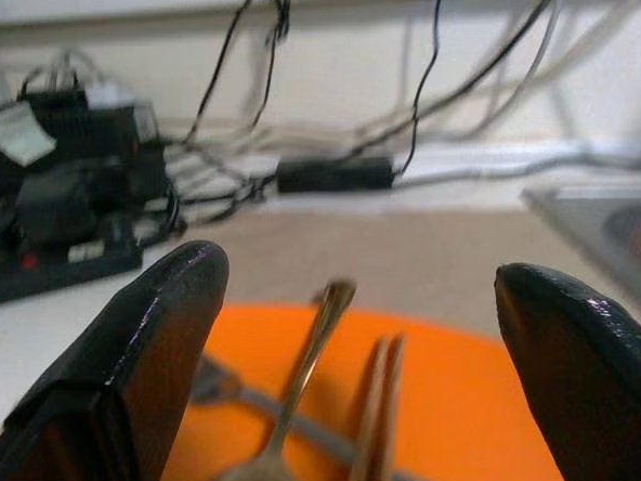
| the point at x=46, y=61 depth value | 0.573 metres |
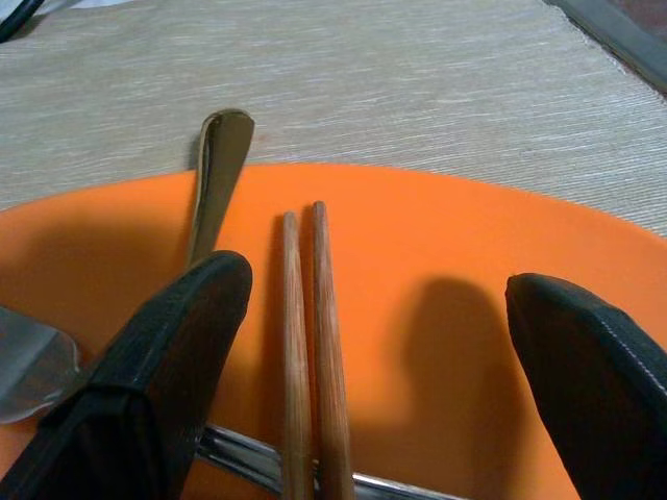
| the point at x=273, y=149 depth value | 0.177 metres |
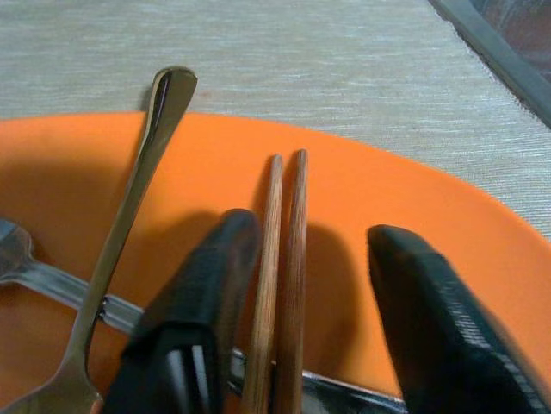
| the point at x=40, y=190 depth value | 0.131 metres |
